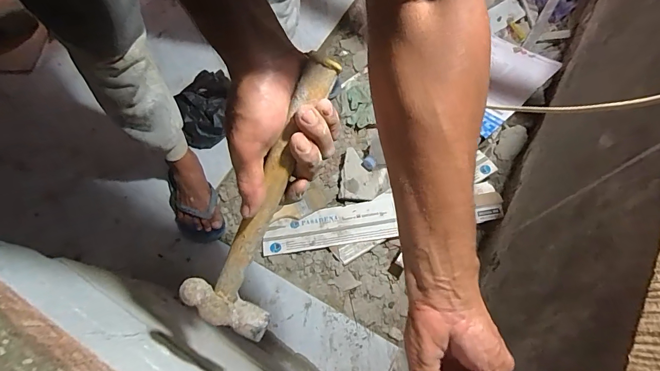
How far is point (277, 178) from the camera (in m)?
0.311
